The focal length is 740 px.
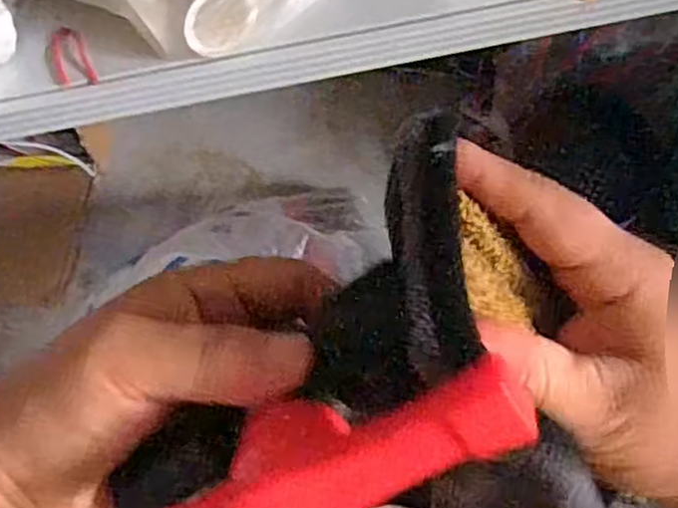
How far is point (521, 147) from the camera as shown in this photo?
2.746 ft

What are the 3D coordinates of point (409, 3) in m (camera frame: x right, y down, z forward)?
(0.063, -0.222, 0.642)

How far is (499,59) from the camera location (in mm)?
819

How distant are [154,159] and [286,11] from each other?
12.38 inches

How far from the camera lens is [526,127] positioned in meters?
0.830

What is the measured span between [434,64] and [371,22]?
217 millimetres

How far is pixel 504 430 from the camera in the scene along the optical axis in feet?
0.568

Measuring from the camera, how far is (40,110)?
25.57 inches

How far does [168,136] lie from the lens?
86.3 centimetres

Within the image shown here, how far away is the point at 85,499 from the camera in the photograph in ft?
0.798

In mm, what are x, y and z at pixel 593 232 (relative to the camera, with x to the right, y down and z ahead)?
(72, -6, 202)

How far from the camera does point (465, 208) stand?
8.25 inches

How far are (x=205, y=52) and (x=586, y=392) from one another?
48.0 centimetres

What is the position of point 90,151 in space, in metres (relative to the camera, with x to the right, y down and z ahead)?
(-0.278, -0.117, 0.862)

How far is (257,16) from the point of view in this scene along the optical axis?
0.606 m

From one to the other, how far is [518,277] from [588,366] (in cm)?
3.3

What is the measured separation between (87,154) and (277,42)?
0.996 feet

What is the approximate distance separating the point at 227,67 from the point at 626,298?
51.2 centimetres
